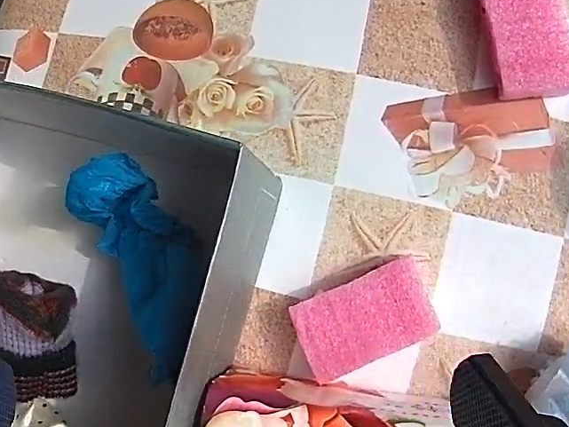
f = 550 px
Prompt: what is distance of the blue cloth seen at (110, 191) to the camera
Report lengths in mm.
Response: It's 258 millimetres away.

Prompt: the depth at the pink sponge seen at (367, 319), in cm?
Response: The camera is 26 centimetres from the pink sponge seen at (367, 319).

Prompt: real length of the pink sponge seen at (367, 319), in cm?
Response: 7 centimetres or so.

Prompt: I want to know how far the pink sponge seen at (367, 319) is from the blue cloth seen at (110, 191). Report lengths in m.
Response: They're about 0.14 metres apart.

